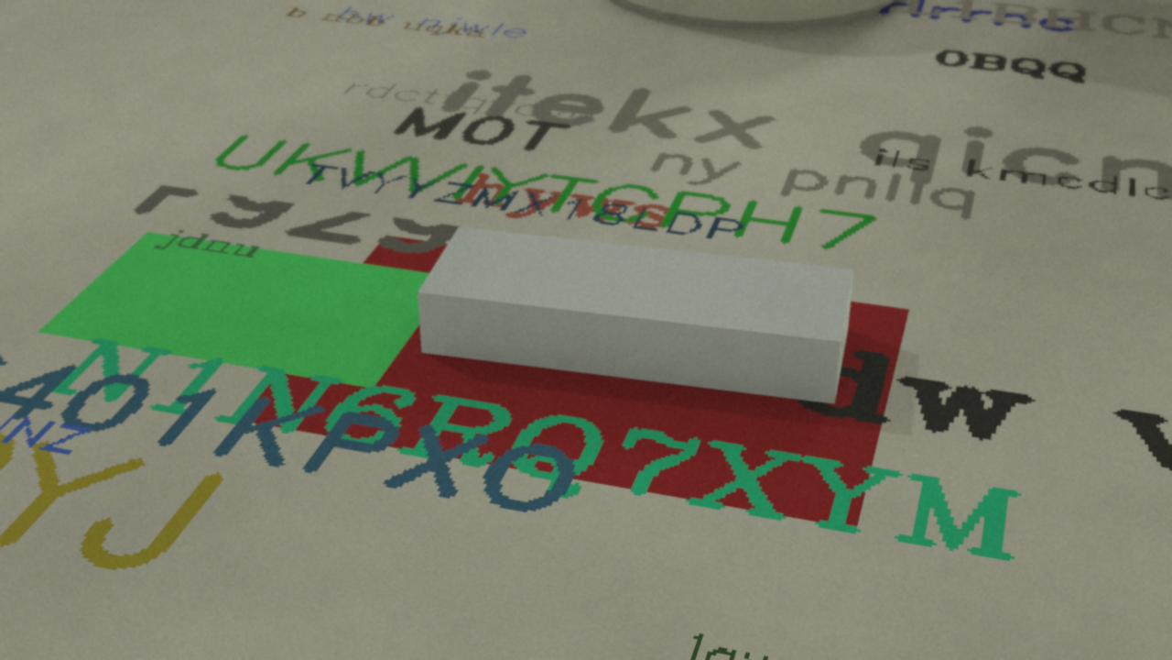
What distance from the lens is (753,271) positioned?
342mm

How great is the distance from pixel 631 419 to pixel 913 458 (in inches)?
2.18

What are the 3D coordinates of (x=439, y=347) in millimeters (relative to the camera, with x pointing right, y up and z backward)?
(-31, -4, -342)

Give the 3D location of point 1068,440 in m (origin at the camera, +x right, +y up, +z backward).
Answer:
(0.094, -0.021, -0.315)

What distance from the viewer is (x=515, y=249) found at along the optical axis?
351 millimetres

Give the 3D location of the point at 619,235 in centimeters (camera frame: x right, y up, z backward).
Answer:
(0.8, 2.3, -38.7)

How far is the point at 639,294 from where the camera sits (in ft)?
1.10

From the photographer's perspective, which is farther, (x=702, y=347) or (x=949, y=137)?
(x=949, y=137)

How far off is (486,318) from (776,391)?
0.202 feet

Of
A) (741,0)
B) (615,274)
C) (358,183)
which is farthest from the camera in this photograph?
(741,0)

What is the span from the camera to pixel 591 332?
0.33 meters

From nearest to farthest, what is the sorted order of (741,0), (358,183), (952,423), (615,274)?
(952,423) < (615,274) < (358,183) < (741,0)

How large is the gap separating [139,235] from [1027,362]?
0.681 ft

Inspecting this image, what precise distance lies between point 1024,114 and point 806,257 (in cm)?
10.6

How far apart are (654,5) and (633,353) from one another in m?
0.20

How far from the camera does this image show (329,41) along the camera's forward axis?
49.2 cm

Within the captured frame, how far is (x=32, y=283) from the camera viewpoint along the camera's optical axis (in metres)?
0.37

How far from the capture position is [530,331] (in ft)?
1.10

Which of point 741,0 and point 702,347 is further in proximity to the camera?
point 741,0

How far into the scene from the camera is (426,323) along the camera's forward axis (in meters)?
0.34

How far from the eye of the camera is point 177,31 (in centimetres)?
50.0
